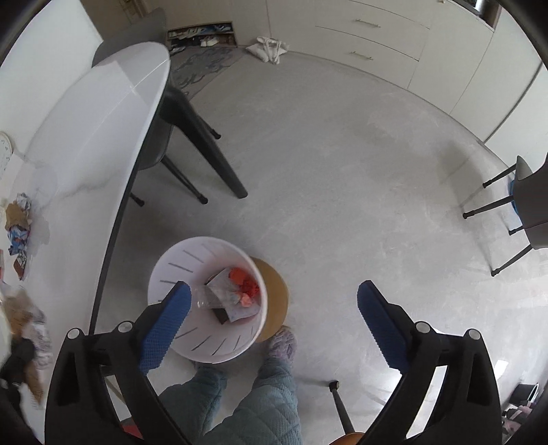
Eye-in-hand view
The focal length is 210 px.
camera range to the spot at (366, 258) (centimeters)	86
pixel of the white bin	(191, 267)
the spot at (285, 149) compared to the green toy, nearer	Not found.
